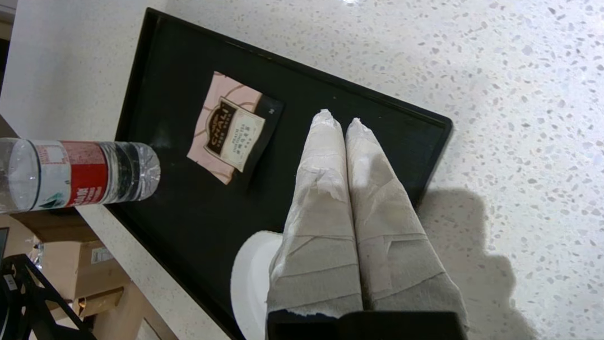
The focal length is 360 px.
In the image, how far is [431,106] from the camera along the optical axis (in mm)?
233

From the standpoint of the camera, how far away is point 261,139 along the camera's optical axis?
0.318 metres

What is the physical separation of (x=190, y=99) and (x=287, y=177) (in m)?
0.162

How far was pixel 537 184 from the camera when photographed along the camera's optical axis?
196mm

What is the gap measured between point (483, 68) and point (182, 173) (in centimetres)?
31.4

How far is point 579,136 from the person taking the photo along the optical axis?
18.4 cm

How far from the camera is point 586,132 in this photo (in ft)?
0.597

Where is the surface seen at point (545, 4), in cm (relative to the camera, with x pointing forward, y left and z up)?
(19.4, -13.8, 9.3)

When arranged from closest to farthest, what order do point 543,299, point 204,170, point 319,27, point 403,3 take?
point 543,299 → point 403,3 → point 319,27 → point 204,170

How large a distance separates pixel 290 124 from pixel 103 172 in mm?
197

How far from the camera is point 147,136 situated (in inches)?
17.57

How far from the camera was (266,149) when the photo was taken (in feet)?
1.062

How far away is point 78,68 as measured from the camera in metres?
0.588

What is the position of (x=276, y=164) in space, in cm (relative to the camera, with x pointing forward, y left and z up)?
(31.7, 2.2, 0.5)

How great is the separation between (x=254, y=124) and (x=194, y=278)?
0.598 feet

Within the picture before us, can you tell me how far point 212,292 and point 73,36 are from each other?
50.5 centimetres

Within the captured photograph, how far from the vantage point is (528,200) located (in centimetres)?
19.9

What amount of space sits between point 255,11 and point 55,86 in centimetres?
50.3

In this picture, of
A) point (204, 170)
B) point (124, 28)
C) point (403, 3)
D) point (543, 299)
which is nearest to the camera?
point (543, 299)

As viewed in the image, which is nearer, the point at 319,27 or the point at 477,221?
the point at 477,221

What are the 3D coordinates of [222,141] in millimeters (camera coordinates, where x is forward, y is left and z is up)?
(345, 75, 27)

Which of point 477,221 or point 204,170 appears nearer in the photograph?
point 477,221

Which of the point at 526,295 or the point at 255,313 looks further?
the point at 255,313
